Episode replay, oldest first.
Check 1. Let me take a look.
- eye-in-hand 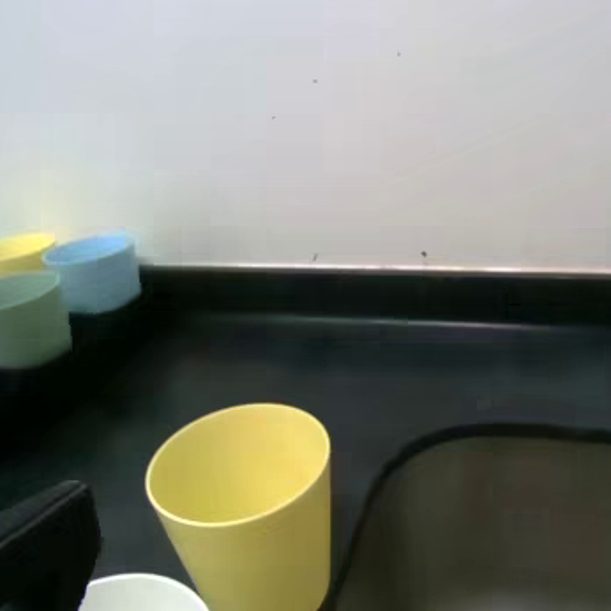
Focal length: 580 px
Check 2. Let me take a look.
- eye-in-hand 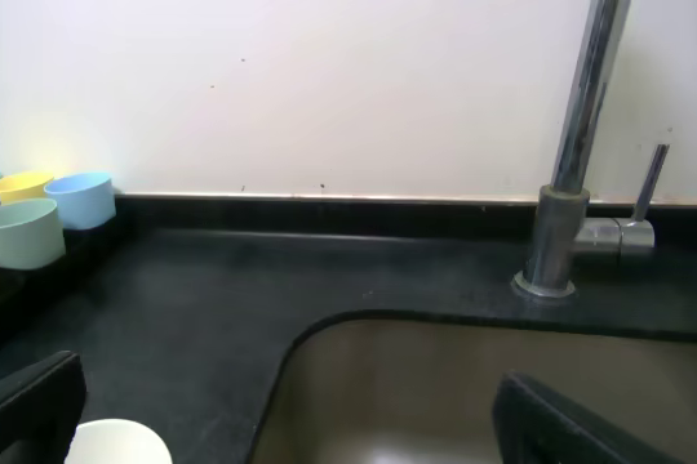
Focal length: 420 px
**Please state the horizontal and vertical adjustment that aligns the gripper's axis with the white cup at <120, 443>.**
Left: 4.2 in, down: 6.3 in

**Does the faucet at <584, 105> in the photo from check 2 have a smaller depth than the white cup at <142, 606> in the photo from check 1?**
No

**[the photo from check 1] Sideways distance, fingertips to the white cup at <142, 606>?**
Left: 4.3 in

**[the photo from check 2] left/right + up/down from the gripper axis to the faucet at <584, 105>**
Right: 8.7 in, up: 0.5 in

